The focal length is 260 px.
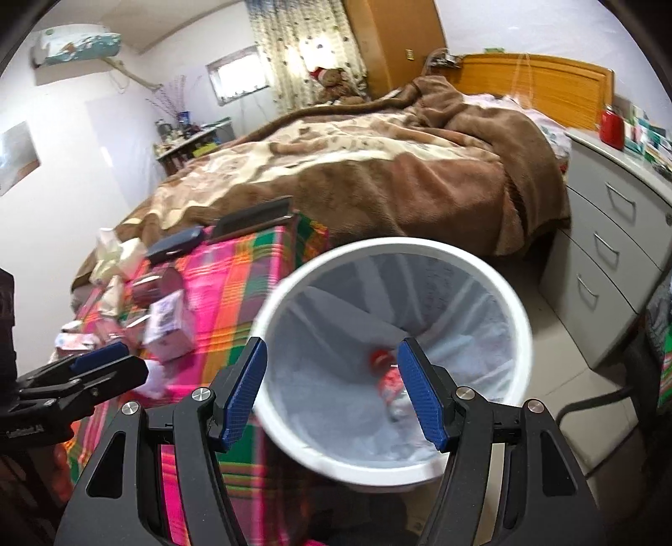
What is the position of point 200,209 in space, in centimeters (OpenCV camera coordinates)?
(-33.1, -17.7, 58.9)

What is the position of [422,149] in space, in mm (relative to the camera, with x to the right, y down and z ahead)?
(246, -342, 595)

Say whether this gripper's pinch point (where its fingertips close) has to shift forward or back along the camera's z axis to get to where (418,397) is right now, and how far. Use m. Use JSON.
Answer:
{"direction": "back", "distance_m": 0.045}

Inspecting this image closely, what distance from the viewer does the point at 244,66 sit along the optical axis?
1844 mm

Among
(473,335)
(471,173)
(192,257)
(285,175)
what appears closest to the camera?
(473,335)

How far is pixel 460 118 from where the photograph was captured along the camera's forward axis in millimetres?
629

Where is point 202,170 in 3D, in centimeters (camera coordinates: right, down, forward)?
(-72.0, -61.5, 125.4)

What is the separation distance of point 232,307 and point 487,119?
76.8 centimetres

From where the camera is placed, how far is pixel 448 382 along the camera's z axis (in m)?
0.079

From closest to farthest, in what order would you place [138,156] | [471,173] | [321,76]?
[471,173] < [138,156] < [321,76]

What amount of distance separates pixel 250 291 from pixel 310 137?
0.985 meters

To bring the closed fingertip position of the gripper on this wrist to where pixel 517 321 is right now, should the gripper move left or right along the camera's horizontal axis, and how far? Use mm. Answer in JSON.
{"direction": "right", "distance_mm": 150}

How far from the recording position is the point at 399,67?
1.338 metres

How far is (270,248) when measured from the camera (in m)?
0.343

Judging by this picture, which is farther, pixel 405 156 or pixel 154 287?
pixel 405 156

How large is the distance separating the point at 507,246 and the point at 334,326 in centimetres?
51.1

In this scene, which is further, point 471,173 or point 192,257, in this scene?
point 471,173

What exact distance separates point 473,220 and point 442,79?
119.7 centimetres

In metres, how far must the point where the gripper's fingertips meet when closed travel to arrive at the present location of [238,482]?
0.132

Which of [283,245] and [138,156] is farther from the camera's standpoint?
[138,156]

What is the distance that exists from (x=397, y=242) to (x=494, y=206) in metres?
0.425

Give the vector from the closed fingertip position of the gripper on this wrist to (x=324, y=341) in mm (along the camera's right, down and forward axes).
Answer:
(-7, 38, 174)

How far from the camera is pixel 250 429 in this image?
0.171 meters

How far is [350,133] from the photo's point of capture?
3.195ft

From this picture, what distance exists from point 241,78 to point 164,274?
269.8 centimetres

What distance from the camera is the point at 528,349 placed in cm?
14.6

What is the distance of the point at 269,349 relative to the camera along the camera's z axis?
22.2cm
